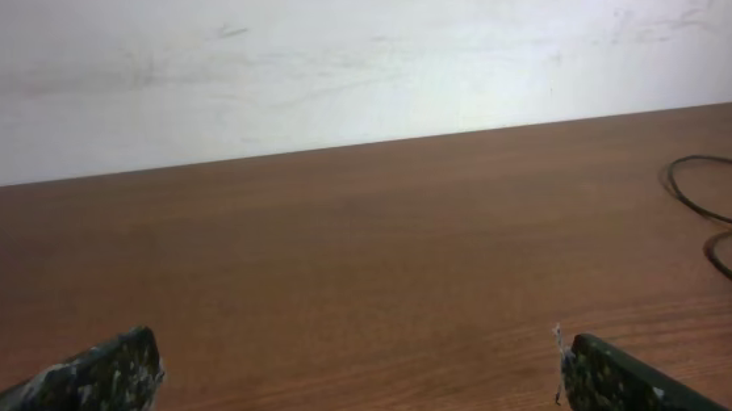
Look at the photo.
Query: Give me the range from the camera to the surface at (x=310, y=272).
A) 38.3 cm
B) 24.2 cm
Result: A
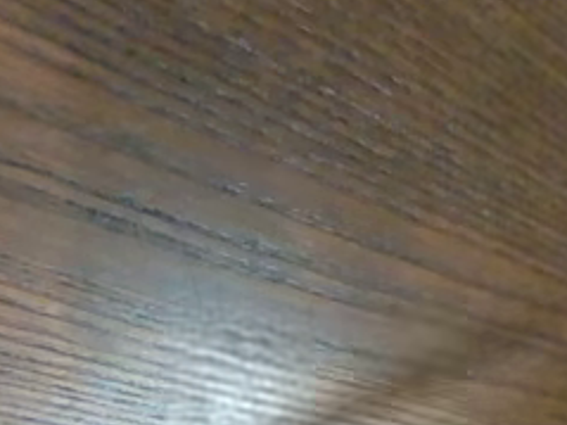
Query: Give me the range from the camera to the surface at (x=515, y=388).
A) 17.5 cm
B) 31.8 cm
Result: A
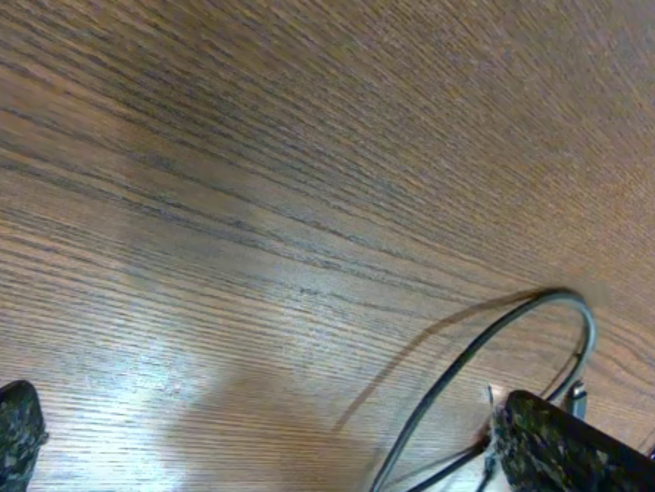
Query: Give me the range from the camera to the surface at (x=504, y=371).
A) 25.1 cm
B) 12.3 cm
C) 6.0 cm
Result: A
